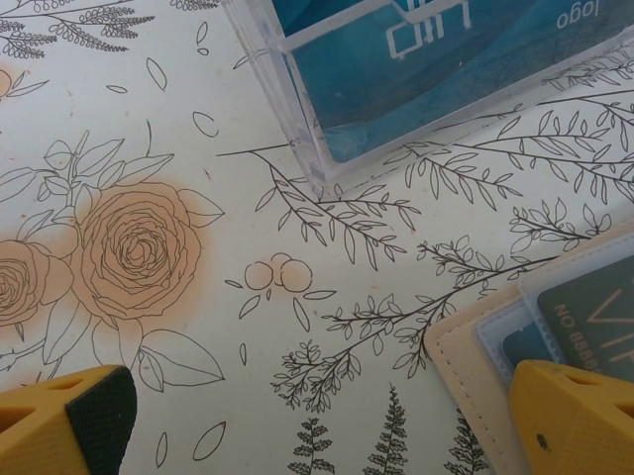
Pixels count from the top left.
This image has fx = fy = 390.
How much should the claw move across and up or down to aim at the dark credit card at (588, 311), in cm?
Move 6.8 centimetres right and 1.3 centimetres up.
Determine whether the gripper is lined up with the card holder at (463, 361) to a tolerance of 2.1 centimetres.
Nope.
